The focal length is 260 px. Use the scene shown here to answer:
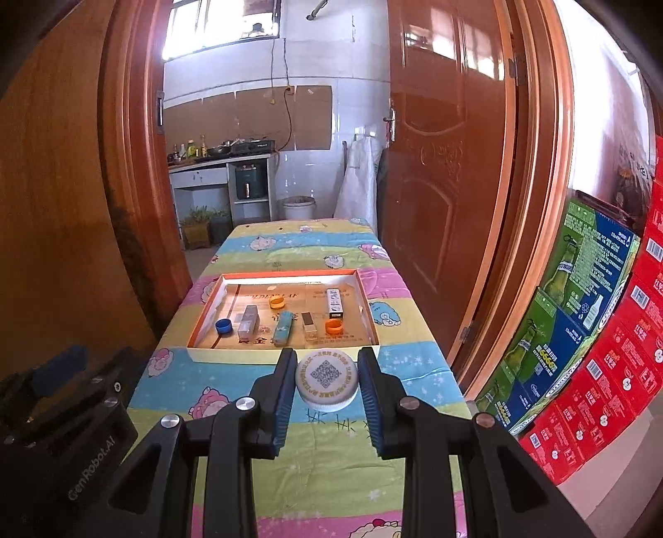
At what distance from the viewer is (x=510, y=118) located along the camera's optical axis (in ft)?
1.365

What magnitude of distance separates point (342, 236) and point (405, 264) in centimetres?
54.8

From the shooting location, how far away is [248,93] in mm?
1735

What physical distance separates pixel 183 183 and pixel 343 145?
1475 millimetres

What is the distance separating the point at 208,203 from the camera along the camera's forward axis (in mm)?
2023

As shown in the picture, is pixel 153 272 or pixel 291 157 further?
pixel 291 157

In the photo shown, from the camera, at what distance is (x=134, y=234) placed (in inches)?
13.98

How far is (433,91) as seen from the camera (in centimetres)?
68.0

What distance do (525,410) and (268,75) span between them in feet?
9.291

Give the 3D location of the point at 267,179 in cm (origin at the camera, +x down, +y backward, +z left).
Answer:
(-89.1, -189.2, 50.4)

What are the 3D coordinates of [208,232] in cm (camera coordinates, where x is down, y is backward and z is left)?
(-47.7, -192.5, 101.7)

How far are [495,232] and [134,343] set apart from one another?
2.940 ft

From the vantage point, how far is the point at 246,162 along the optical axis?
5.829 ft

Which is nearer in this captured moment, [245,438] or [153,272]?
[245,438]

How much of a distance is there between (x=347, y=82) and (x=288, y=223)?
1926 mm

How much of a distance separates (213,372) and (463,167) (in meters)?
0.851

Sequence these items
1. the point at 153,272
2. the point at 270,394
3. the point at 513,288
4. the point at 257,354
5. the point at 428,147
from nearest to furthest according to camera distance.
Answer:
the point at 270,394, the point at 257,354, the point at 153,272, the point at 513,288, the point at 428,147

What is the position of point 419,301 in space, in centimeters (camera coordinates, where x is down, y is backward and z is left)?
(5.4, -109.1, -40.4)

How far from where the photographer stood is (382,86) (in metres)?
1.818

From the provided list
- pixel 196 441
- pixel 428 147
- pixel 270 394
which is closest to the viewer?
pixel 196 441

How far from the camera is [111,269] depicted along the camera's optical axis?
287 mm

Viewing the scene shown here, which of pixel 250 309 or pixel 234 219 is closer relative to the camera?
pixel 250 309

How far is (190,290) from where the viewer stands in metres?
0.540
